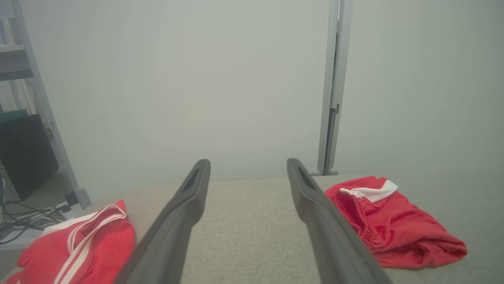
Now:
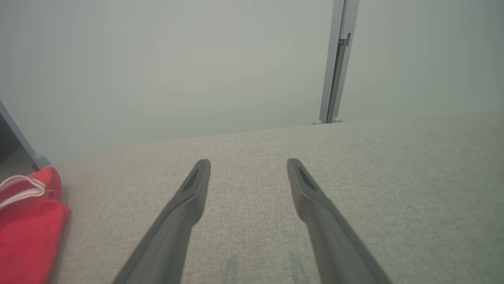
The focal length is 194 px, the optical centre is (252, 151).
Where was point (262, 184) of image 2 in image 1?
[263, 220]
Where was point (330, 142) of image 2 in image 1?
hidden
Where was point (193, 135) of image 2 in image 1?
[209, 179]
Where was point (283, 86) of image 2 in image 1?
[286, 142]
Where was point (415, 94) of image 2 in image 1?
[400, 150]
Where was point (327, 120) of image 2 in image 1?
[324, 171]
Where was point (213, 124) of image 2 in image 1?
[227, 170]
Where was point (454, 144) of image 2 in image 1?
[408, 197]
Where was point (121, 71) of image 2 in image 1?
[161, 127]
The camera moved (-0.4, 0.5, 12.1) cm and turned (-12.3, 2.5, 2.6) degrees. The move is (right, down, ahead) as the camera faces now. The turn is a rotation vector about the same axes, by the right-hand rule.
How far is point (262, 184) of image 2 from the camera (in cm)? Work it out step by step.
Same point in image 1: (263, 220)
Lens distortion: small
With the camera's turn undone = (263, 220) rotated by (12.3, -2.5, -2.6) degrees = (256, 175)
Shift in y = 175 - 184 = -9 px, too small to triangulate
Depth ≈ 21.6 cm
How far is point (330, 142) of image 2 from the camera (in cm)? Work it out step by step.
Same point in image 1: hidden, so can't triangulate
Depth ≈ 29.2 cm
